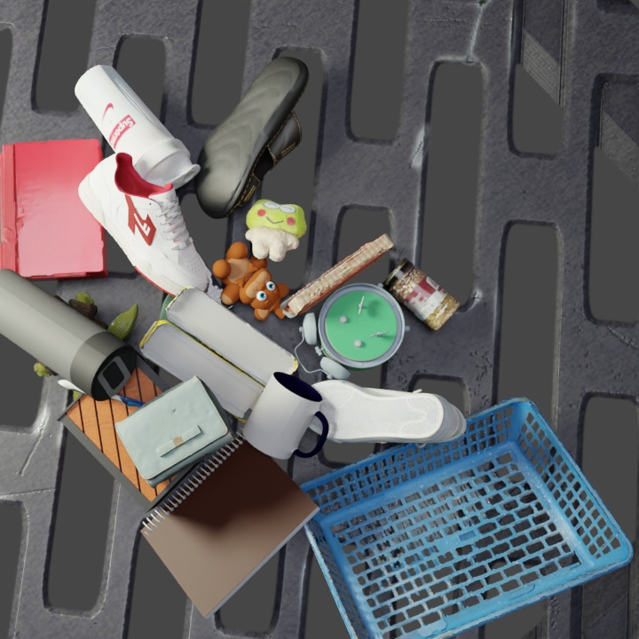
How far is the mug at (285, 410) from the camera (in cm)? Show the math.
Edge pixels: (310, 385), (270, 457)
True span across the view ≈ 11.6 cm
Span in pixels = sqrt((310 - 270)^2 + (457 - 385)^2) = 82 px
Focal length ≈ 810 px
Distance from the camera = focal length * true span / span in pixels = 810 * 11.6 / 82 = 114.6 cm
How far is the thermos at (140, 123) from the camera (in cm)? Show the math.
Edge pixels: (82, 74), (183, 185)
True span across the view ≈ 22.8 cm
Span in pixels = sqrt((183 - 82)^2 + (185 - 74)^2) = 150 px
Distance from the camera = focal length * true span / span in pixels = 810 * 22.8 / 150 = 123.1 cm
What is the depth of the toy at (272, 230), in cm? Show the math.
Edge pixels: (273, 201), (273, 261)
True span across the view ≈ 9.0 cm
Span in pixels = 261 - 201 = 60 px
Distance from the camera = focal length * true span / span in pixels = 810 * 9.0 / 60 = 121.5 cm
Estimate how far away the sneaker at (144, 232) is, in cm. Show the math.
Edge pixels: (101, 160), (206, 291)
True span across the view ≈ 23.9 cm
Span in pixels = sqrt((206 - 101)^2 + (291 - 160)^2) = 168 px
Distance from the camera = focal length * true span / span in pixels = 810 * 23.9 / 168 = 115.2 cm
